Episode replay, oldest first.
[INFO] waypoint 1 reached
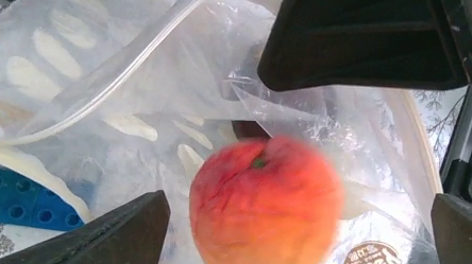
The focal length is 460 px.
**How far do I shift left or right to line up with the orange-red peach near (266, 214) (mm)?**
left: 12mm

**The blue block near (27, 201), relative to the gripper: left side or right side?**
left

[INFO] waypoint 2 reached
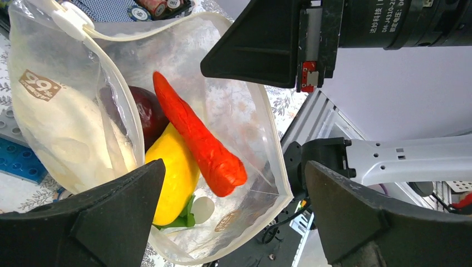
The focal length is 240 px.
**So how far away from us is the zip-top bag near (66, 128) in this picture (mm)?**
~173mm

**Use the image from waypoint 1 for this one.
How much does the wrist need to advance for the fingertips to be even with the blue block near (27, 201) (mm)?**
~72mm

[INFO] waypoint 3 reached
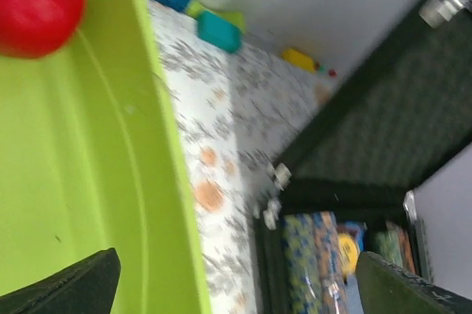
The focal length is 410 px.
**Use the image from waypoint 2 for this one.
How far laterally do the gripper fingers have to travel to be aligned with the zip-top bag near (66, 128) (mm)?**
left: 122mm

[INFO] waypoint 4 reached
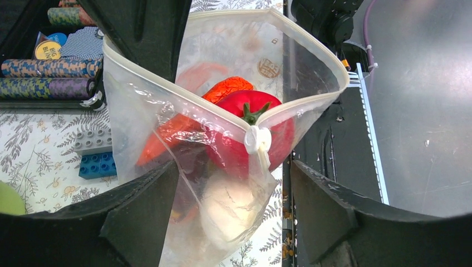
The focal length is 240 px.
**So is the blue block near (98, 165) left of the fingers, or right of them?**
left

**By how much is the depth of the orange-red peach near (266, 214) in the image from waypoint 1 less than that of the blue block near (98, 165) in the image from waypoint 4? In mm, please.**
187mm

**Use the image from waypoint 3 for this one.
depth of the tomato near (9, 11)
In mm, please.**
~214mm

